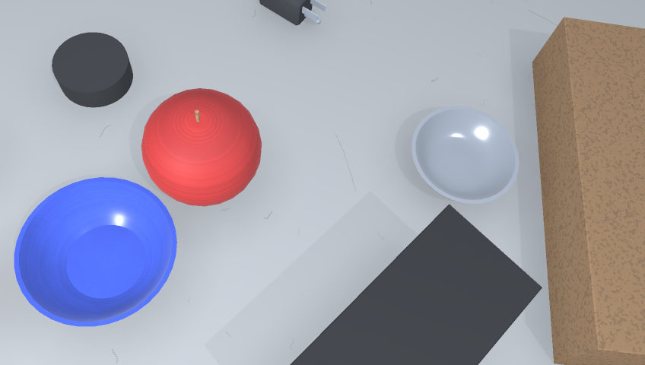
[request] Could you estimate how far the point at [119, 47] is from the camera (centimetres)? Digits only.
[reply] 46.2
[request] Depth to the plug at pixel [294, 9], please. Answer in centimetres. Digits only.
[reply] 49.4
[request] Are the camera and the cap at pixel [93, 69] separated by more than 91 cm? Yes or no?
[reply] no
